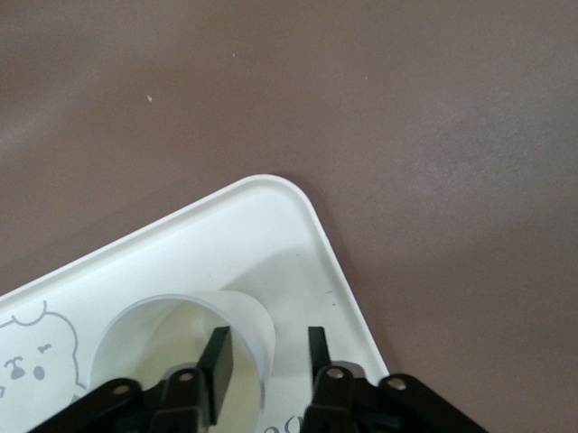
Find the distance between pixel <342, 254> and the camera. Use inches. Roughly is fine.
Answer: 9
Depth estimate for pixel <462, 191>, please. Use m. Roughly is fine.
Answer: 0.21
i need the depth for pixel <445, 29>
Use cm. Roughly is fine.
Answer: 22
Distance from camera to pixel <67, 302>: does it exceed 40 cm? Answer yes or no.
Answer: no
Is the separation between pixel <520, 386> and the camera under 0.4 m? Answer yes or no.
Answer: yes
